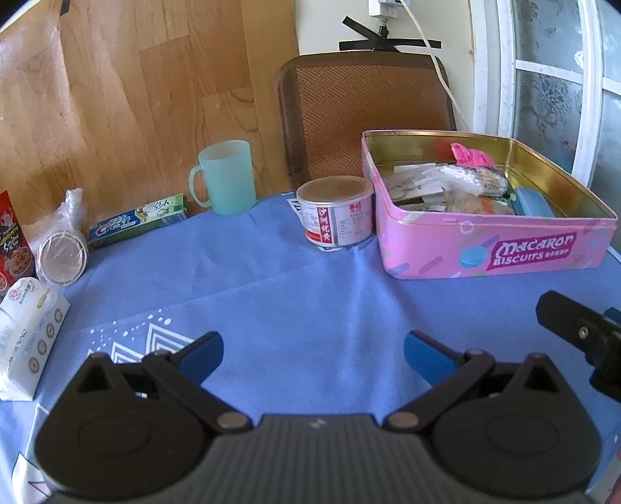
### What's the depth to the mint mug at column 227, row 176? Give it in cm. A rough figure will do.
39 cm

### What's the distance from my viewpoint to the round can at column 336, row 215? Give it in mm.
286 mm

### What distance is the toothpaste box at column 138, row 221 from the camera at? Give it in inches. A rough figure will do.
16 in

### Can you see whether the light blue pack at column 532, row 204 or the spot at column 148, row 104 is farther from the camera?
the spot at column 148, row 104

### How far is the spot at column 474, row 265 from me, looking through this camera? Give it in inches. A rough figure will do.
9 in

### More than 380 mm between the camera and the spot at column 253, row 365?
no

